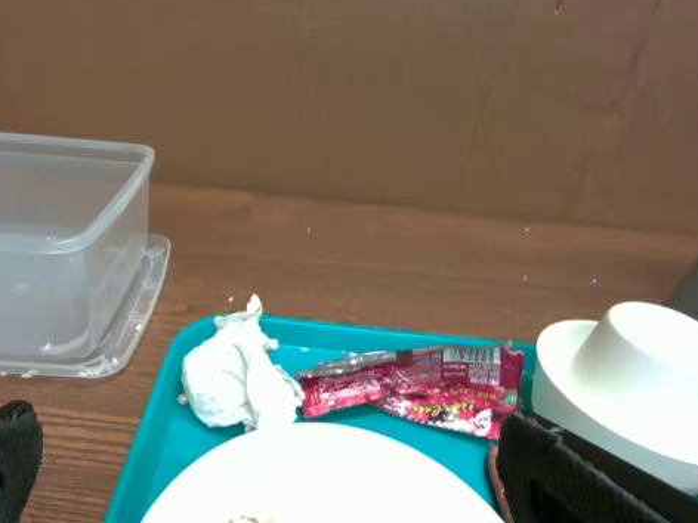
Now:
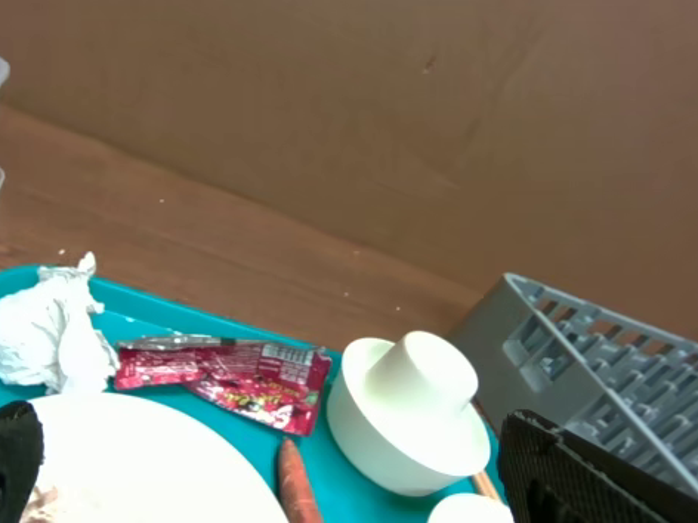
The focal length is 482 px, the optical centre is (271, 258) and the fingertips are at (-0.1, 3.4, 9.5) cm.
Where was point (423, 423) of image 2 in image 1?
[663, 408]
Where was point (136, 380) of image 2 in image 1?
[323, 406]
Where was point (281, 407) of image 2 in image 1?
[479, 412]
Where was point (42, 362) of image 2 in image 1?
[235, 403]
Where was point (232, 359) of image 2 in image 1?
[414, 371]
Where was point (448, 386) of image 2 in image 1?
[685, 359]
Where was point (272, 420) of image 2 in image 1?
[472, 428]
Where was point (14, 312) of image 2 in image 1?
[202, 362]
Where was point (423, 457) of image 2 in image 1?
[675, 450]
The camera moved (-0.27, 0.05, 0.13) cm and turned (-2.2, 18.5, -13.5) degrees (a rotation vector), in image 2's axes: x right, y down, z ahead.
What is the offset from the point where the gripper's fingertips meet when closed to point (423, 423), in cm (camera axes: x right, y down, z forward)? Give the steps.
In image 1: (663, 408)
Lens distortion: small
Without the rotation = (663, 408) rotated by (2.2, -18.5, 13.5) degrees = (417, 421)
Parallax in x = 417 − 423 = -6 px, too small to triangulate
Depth by eye ≈ 29.9 cm
Right of the camera = (x − centre x) × depth / focal length = (423 − 271) × 29.9 / 482 = 9.4 cm
Down from the camera = (y − centre y) × depth / focal length = (423 − 258) × 29.9 / 482 = 10.2 cm
Offset = (right, down, depth) − fingertips = (9.4, 10.2, 29.9) − (-0.1, 3.4, 9.5) = (9.5, 6.8, 20.4) cm
If I closed now, would that point be between the fingertips? no
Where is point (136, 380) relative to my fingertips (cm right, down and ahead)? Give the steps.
In image 1: (323, 406)
Lens distortion: small
Without the rotation = (323, 406) rotated by (2.2, -18.5, 13.5) degrees = (132, 380)
Parallax in x = 132 − 136 = -4 px, too small to triangulate
Depth by eye ≈ 29.1 cm
Right of the camera = (x − centre x) × depth / focal length = (136 − 271) × 29.1 / 482 = -8.2 cm
Down from the camera = (y − centre y) × depth / focal length = (380 − 258) × 29.1 / 482 = 7.4 cm
Offset = (right, down, depth) − fingertips = (-8.2, 7.4, 29.1) − (-0.1, 3.4, 9.5) = (-8.1, 4.0, 19.6) cm
If I closed now, would that point be between the fingertips? no
